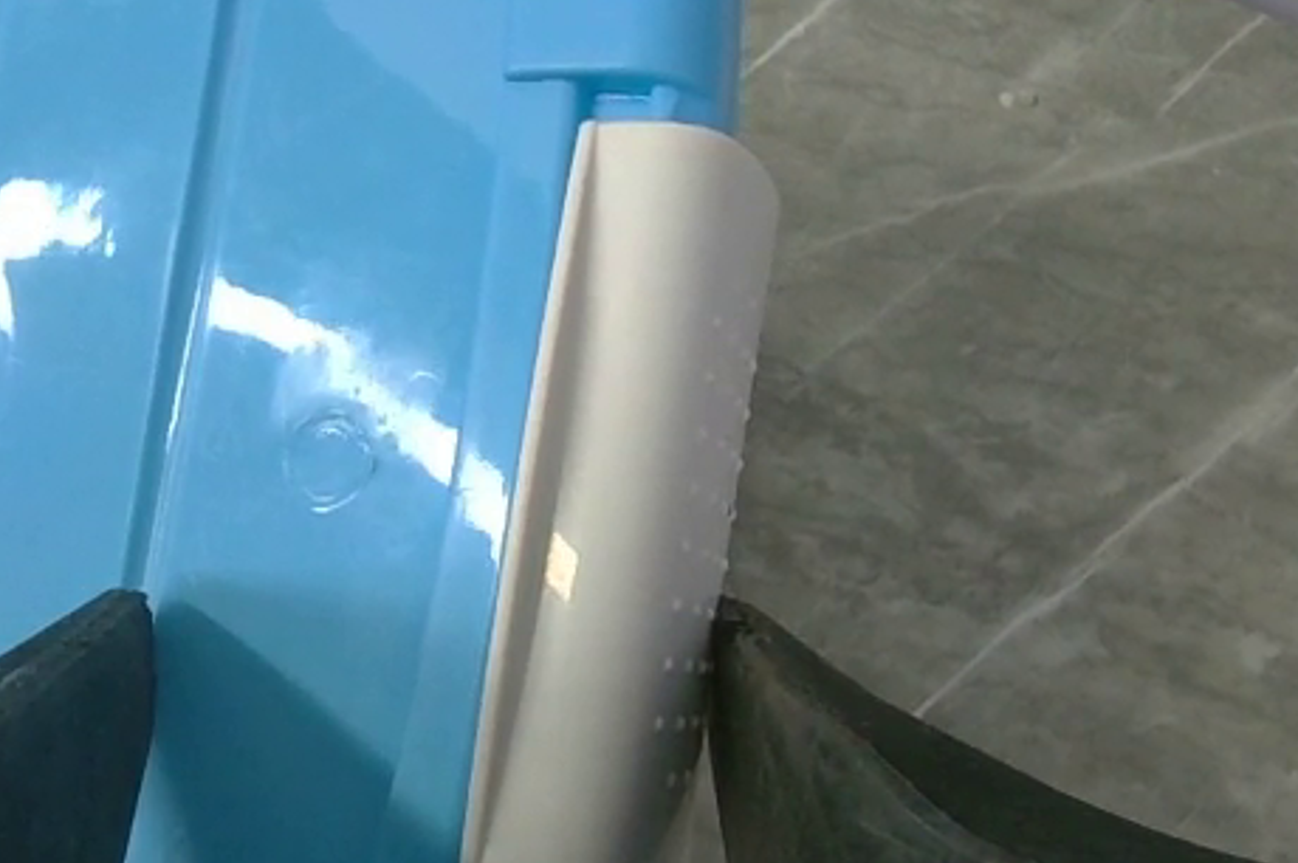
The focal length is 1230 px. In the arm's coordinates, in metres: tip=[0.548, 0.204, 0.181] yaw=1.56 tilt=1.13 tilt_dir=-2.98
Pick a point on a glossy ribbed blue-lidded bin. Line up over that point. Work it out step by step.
Glossy ribbed blue-lidded bin: at (88, 88)
Where the gripper would land: (426, 624)
Offset right in the image ~ -0.044 m
Offset up in the image ~ 0.074 m
Image right, in the arm's axes = (cos(yaw), sin(yaw)) = (cos(1.56), sin(1.56)) = (0.011, 1.000)
Image up, in the arm's axes = (-sin(yaw), cos(yaw)) = (-1.000, 0.011)
Move = offset right * image right + offset up * image up = -0.044 * (0.011, 1.000) + 0.074 * (-1.000, 0.011) = (-0.074, -0.043) m
New position = tip + move = (0.548, 0.204) + (-0.074, -0.043) = (0.474, 0.161) m
Length of the move = sqrt((-0.074)**2 + (-0.043)**2) = 0.086 m
Lined up before the move (within 0.02 m)? 0.086 >= 0.02, so no
